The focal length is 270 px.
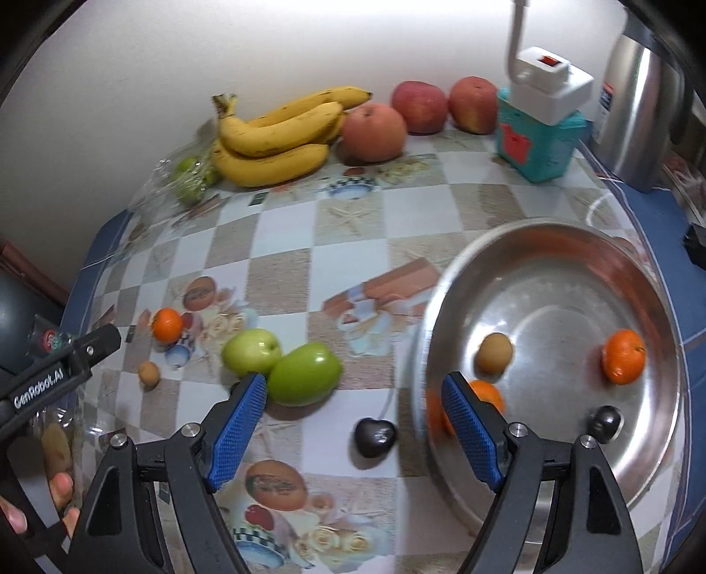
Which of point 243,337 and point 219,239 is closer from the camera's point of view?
point 243,337

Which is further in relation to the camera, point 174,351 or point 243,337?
point 174,351

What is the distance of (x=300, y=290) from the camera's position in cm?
22.5

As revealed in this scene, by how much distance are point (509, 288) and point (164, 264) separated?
38.9 centimetres

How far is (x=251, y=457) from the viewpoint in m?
0.175

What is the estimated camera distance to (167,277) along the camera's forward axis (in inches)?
11.22

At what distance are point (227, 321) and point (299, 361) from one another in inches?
4.30

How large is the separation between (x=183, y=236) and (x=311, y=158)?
19.9cm

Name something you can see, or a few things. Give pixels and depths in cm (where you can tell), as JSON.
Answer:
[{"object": "steel bowl", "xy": [446, 287], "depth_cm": 16.3}, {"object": "teal box", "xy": [536, 141], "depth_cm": 17.7}, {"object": "dark plum", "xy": [606, 422]}, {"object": "green apples", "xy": [305, 373], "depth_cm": 16.2}, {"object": "steel kettle", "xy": [636, 106]}, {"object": "brown fruit", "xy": [494, 352], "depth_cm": 14.9}]

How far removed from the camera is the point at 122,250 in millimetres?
369

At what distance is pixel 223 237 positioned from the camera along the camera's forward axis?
0.281 meters

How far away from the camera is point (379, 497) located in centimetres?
14.5

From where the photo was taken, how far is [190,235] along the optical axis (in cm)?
30.5

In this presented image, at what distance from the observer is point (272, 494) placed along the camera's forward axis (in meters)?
0.158

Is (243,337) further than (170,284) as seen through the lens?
No

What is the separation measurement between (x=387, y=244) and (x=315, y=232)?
0.071 meters

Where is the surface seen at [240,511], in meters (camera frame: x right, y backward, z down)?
(-0.088, -0.154, 0.164)

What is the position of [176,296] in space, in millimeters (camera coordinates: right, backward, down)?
(-204, -267, -9)
